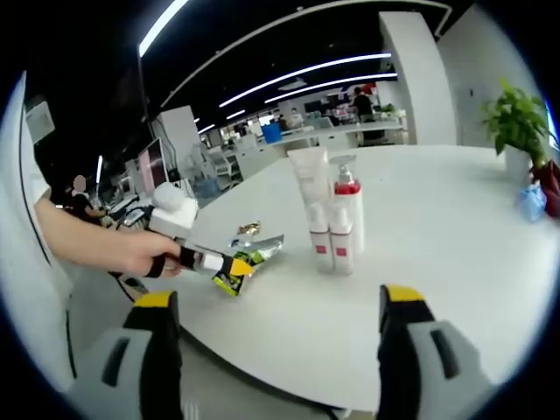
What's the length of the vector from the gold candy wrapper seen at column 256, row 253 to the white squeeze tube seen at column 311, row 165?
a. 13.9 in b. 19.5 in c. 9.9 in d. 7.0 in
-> d
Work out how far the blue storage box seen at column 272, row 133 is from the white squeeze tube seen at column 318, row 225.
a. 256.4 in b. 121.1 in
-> b
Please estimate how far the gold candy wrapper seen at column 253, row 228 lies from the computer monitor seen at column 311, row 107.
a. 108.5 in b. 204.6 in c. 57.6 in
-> b
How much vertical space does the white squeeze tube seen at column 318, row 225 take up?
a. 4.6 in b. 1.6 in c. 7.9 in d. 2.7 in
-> a
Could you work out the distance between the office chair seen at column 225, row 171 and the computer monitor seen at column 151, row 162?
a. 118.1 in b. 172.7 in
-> a
